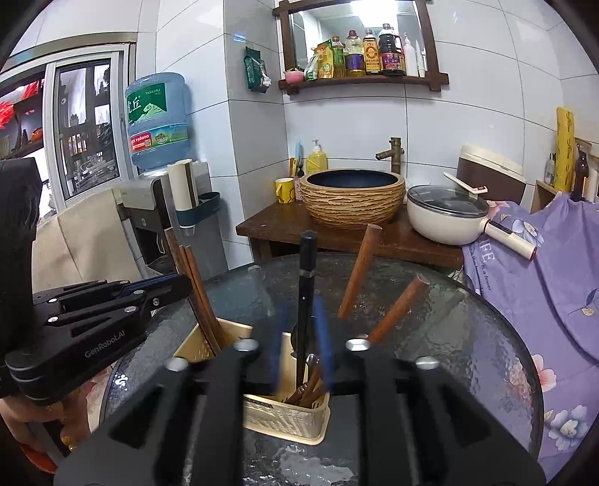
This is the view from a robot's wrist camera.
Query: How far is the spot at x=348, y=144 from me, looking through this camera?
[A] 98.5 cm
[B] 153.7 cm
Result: [A]
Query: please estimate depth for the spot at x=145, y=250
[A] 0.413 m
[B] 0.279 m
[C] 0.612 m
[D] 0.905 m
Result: [D]
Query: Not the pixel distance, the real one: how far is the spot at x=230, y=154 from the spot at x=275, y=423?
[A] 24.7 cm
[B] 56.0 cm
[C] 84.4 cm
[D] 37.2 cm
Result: [C]
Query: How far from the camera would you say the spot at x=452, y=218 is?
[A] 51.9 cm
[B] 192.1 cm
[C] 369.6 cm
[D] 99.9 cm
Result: [A]
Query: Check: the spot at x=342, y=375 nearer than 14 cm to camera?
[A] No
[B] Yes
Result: [B]
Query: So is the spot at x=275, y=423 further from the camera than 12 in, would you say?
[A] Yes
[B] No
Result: [B]
